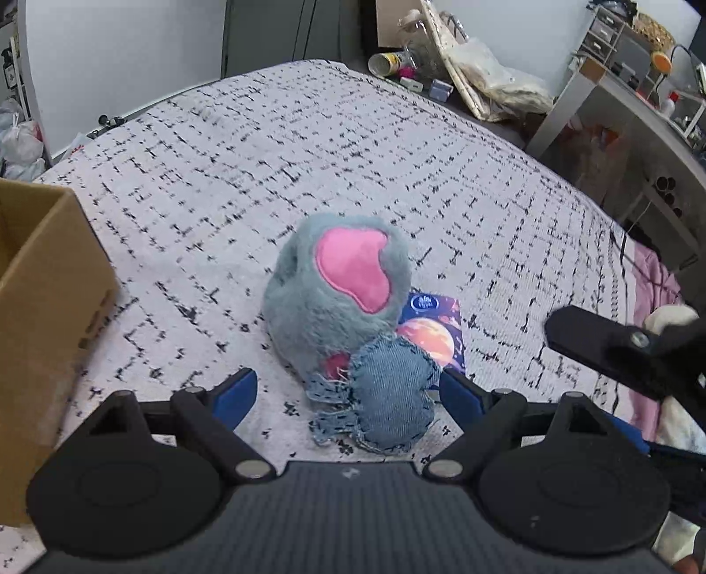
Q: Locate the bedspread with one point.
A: 309,146
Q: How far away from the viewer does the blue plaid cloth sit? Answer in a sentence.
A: I can't find the blue plaid cloth in this picture.
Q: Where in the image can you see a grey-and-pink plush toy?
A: 340,292
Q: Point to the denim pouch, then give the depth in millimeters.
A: 391,409, 156 mm
